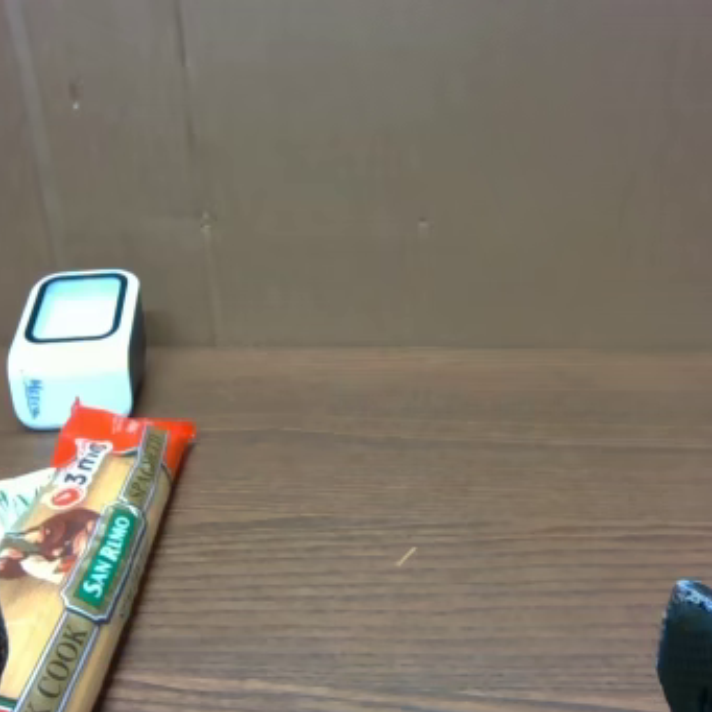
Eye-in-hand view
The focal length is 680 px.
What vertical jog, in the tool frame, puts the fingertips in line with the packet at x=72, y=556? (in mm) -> down: 148
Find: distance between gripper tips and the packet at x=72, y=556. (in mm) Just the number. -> 273
